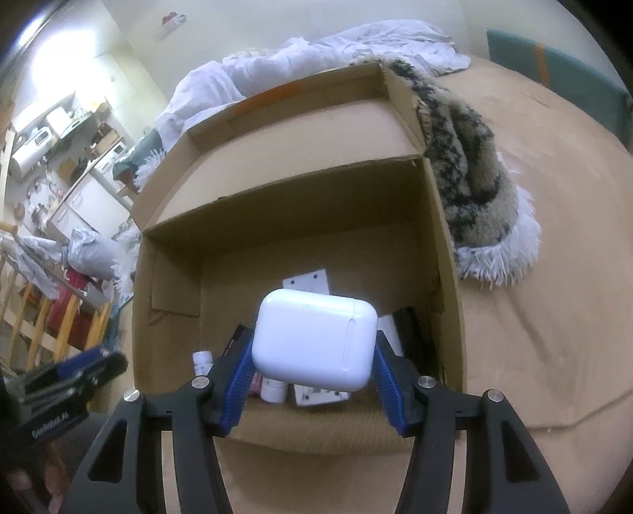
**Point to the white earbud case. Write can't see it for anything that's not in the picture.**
(315, 338)

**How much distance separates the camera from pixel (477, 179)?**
I'd estimate 228 millimeters.

